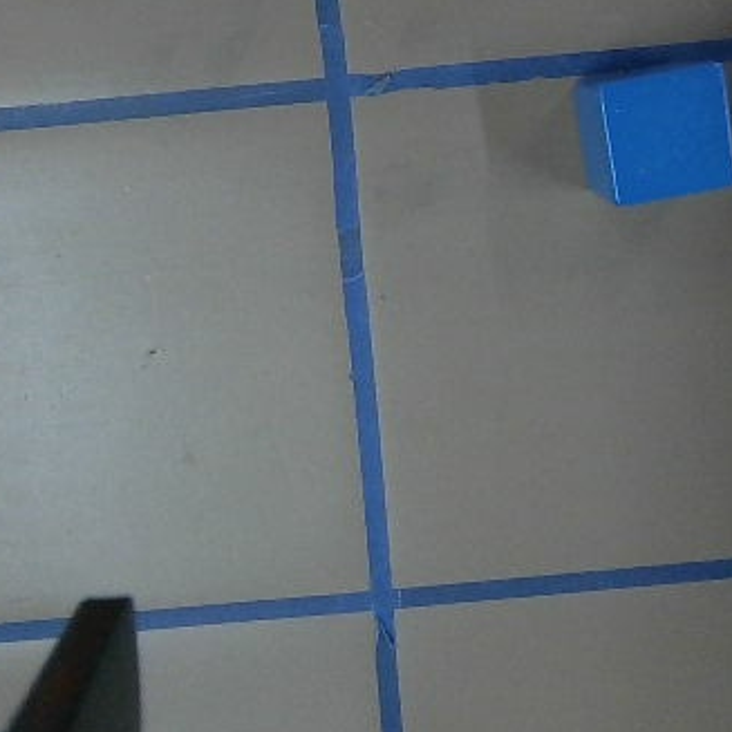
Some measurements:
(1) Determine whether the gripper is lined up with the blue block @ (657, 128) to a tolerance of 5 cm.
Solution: nope
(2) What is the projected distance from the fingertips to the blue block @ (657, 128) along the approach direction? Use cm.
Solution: 25.3 cm
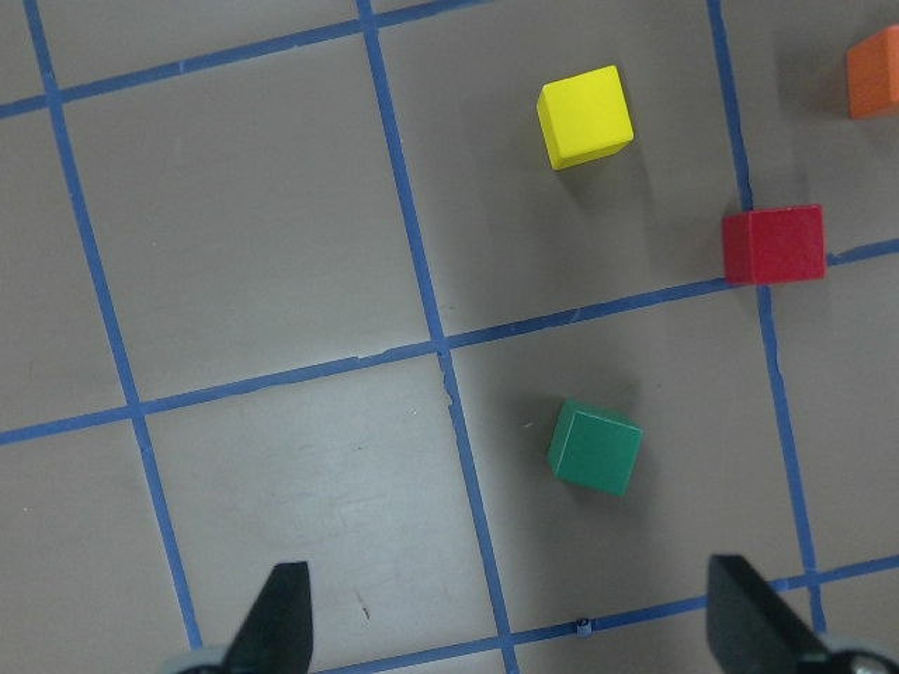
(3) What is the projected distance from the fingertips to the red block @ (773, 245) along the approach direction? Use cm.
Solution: 28.5 cm
